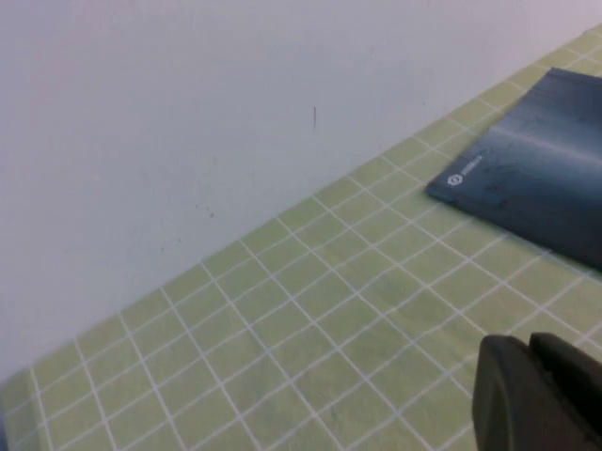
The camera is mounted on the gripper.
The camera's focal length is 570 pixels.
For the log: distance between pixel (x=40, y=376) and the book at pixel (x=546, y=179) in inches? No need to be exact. 22 inches
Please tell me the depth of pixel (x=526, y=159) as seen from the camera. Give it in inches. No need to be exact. 25 inches
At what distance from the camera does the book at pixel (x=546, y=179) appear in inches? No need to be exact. 23 inches
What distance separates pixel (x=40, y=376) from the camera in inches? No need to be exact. 23 inches
